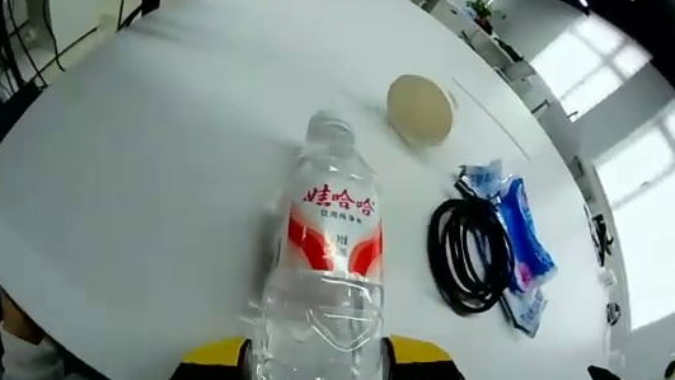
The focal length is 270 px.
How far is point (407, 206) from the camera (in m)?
0.22
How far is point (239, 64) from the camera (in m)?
0.21
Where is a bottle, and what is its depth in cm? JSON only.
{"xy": [315, 342], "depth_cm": 10.8}
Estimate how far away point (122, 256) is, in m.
0.12
